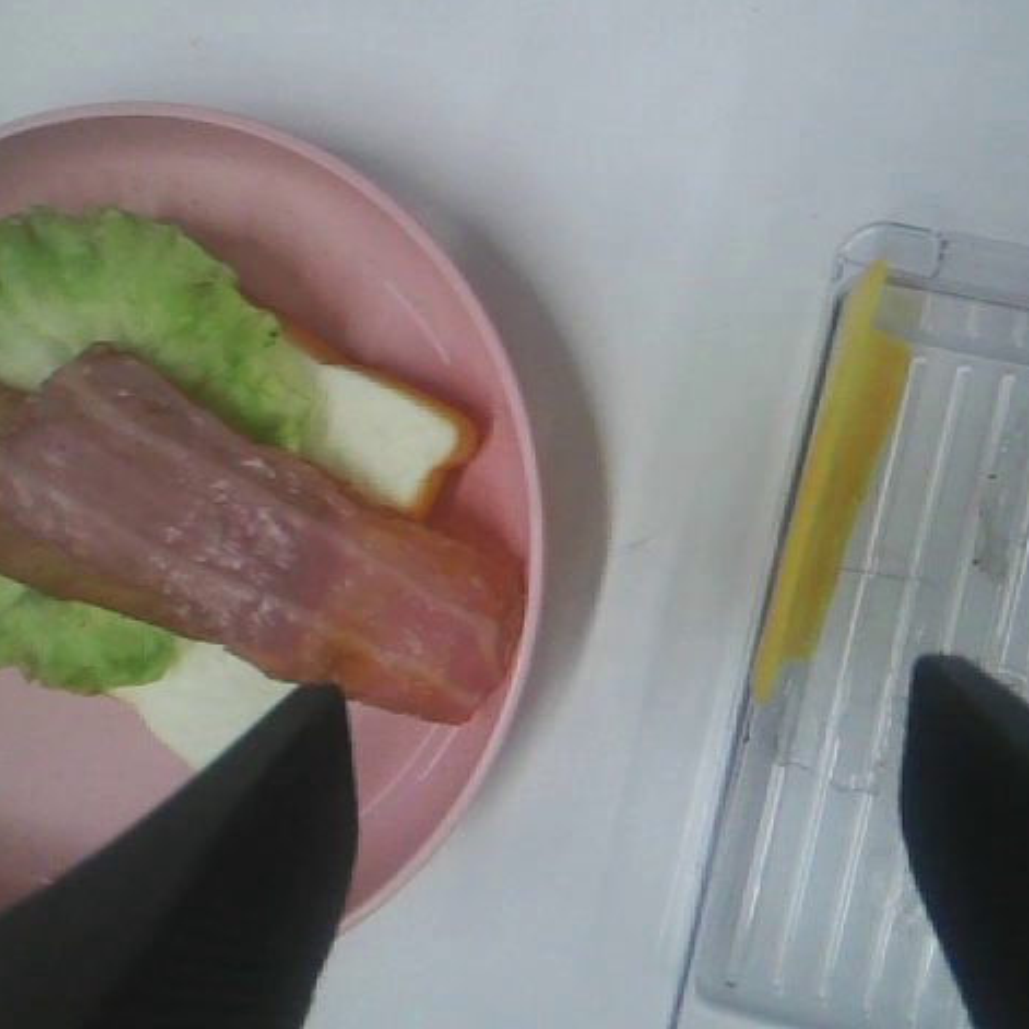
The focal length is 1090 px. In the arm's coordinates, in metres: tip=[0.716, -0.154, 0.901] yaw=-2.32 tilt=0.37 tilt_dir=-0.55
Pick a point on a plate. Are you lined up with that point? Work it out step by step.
Plate: at (27, 776)
Going straight down, the gripper lands at: (639, 592)
Gap right in the picture ≈ -0.157 m
Gap up in the picture ≈ -0.050 m
Picture right, in the arm's axes = (cos(yaw), sin(yaw)) = (cos(-2.32), sin(-2.32)) = (-0.681, -0.732)
Picture up, in the arm's axes = (-sin(yaw), cos(yaw)) = (0.732, -0.681)
Move = gap right · picture right + gap up · picture up = -0.157 · (-0.681, -0.732) + (-0.050) · (0.732, -0.681) = (0.070, 0.149) m
New position = tip + move = (0.716, -0.154) + (0.070, 0.149) = (0.786, -0.005) m
Length of the move = √(0.070² + 0.149²) = 0.165 m
Lined up (within 0.02 m)? 0.165 ≥ 0.02, so no
